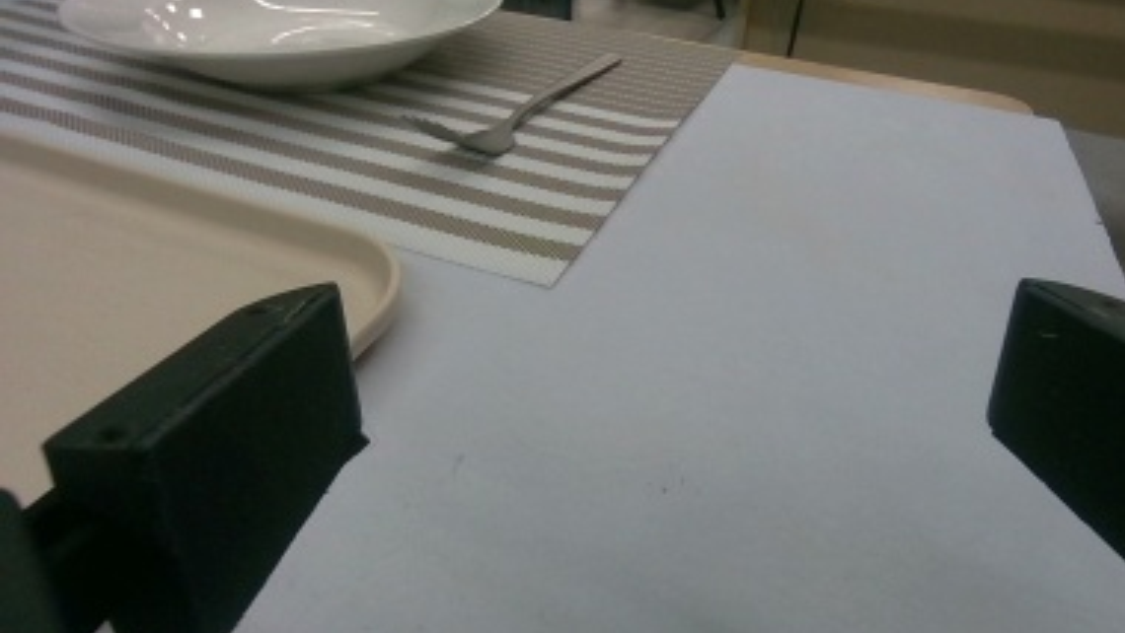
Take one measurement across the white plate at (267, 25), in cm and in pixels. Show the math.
Physical size ≈ 18.0 cm
Edges: (66, 25), (472, 25)
Size in the image = 472 - 66 = 406 px
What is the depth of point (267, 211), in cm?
21.6
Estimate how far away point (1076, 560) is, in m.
0.144
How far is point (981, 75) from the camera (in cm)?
133.3
